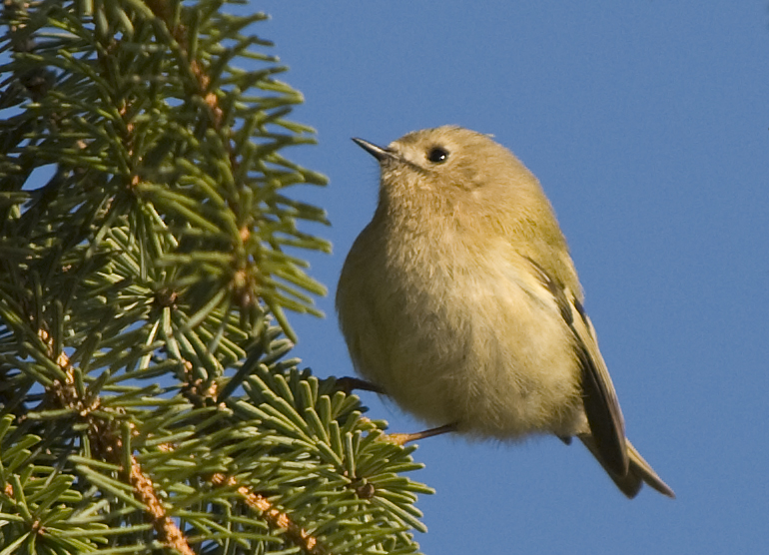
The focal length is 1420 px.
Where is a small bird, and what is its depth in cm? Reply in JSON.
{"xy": [477, 302], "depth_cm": 24.5}
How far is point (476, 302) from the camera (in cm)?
24.5
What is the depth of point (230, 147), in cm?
16.2
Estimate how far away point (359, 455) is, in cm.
18.5
